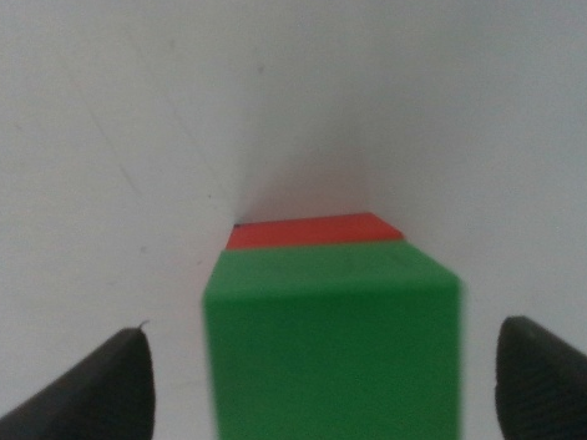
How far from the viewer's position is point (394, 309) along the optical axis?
0.124 metres

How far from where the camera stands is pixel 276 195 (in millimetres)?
204

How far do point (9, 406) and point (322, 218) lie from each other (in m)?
0.136

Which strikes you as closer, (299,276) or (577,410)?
(577,410)

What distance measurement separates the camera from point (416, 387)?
0.126 metres

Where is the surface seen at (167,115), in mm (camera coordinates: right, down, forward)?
(-44, -36, 198)

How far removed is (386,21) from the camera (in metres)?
0.194

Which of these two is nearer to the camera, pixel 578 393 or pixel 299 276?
pixel 578 393

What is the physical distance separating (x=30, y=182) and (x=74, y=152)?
0.019 meters

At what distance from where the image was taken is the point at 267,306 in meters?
0.122

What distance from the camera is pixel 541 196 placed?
205 millimetres

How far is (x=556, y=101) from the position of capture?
200mm

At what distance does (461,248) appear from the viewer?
20.8 cm

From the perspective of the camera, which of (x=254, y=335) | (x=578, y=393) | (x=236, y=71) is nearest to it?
(x=578, y=393)

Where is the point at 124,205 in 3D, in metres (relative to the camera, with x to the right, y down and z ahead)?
(-0.060, -0.005, 0.203)

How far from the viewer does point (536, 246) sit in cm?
20.8

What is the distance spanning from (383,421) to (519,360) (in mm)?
35

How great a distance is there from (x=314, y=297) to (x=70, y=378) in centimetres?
5.0

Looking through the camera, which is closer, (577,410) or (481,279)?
(577,410)

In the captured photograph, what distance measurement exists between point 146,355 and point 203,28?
0.122 meters

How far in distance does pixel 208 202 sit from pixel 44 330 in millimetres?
77

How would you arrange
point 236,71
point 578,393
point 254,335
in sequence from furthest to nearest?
point 236,71 > point 254,335 > point 578,393

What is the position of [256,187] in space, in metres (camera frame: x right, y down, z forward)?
(-0.013, -0.012, 0.203)
